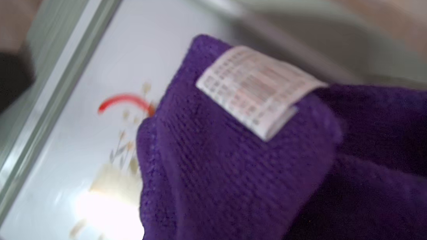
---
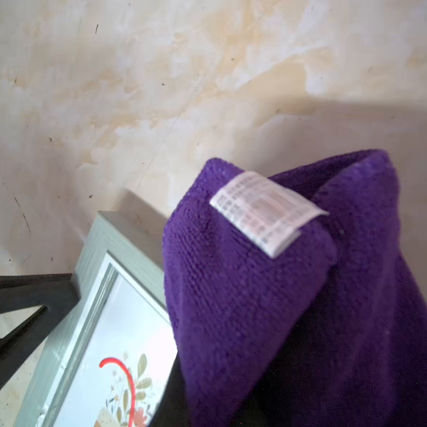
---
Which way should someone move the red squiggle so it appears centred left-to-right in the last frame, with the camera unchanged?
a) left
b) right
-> b)
